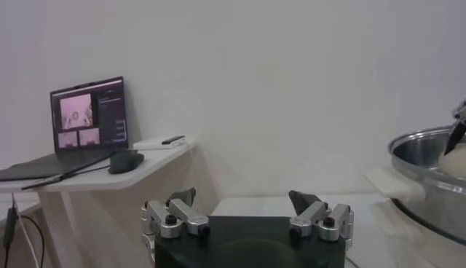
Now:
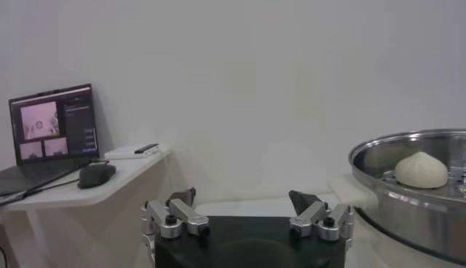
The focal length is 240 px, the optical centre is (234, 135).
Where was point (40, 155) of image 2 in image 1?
[75, 144]
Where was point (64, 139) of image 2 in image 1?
[97, 129]
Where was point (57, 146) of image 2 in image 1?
[91, 136]
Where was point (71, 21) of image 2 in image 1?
[107, 16]
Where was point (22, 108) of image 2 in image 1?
[61, 100]
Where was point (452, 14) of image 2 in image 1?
out of view
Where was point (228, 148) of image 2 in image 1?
[255, 142]
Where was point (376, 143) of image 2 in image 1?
[421, 135]
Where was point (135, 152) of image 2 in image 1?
[162, 143]
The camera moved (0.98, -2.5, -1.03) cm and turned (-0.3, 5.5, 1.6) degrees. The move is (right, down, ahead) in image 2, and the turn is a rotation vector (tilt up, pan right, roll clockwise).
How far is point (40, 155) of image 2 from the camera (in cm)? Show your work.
Match in image 1: (75, 144)
Lens distortion: small
With the camera's turn undone = (75, 144) rotated by (0.3, -5.5, -1.6) degrees = (40, 148)
Shift in y = 148 - 155 = -7 px, too small to triangulate
Estimated depth: about 87.7 cm
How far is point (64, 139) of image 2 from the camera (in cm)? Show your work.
Match in image 1: (97, 129)
Lens distortion: small
With the camera's turn undone = (97, 129) rotated by (0.3, -5.5, -1.6) degrees = (64, 132)
Shift in y = 132 - 139 = -7 px, too small to triangulate
Estimated depth: about 84.6 cm
